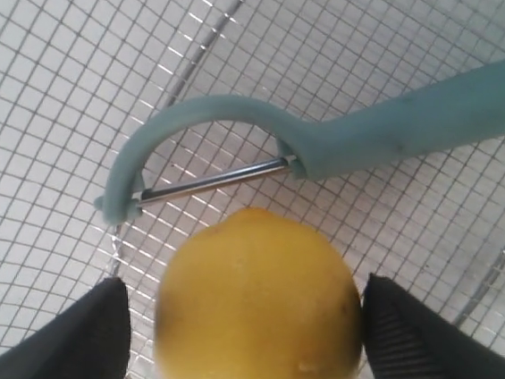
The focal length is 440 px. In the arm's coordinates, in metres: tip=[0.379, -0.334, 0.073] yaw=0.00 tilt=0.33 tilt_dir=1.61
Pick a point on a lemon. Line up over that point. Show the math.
Lemon: pixel (259, 318)
Spot straight below the gripper: (247, 308)
Error right in the picture ≈ 0.003 m
Error up in the picture ≈ 0.003 m
Picture right, in the arm's axes = (cos(yaw), sin(yaw)) = (cos(0.00), sin(0.00)) = (1.000, 0.000)
Picture up, in the arm's axes = (-sin(yaw), cos(yaw)) = (0.000, 1.000)
Move = error right × picture right + error up × picture up = 0.003 × (1.000, 0.000) + 0.003 × (0.000, 1.000) = (0.003, 0.003) m
New position = tip + move = (0.379, -0.334) + (0.003, 0.003) = (0.382, -0.331) m
Distance to move = √(0.003² + 0.003²) = 0.004 m
Lined up already (within 0.02 m)? 0.004 < 0.02, so yes
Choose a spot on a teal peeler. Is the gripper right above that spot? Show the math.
Teal peeler: pixel (386, 130)
Spot straight below the gripper: (247, 308)
Error right in the picture ≈ 0.041 m
Error up in the picture ≈ 0.049 m
Picture right, in the arm's axes = (cos(yaw), sin(yaw)) = (cos(0.00), sin(0.00)) = (1.000, 0.000)
Picture up, in the arm's axes = (-sin(yaw), cos(yaw)) = (0.000, 1.000)
Move = error right × picture right + error up × picture up = 0.041 × (1.000, 0.000) + 0.049 × (0.000, 1.000) = (0.041, 0.049) m
New position = tip + move = (0.379, -0.334) + (0.041, 0.049) = (0.420, -0.285) m
Distance to move = √(0.041² + 0.049²) = 0.064 m
Lined up (within 0.02 m)? 0.064 ≥ 0.02, so no
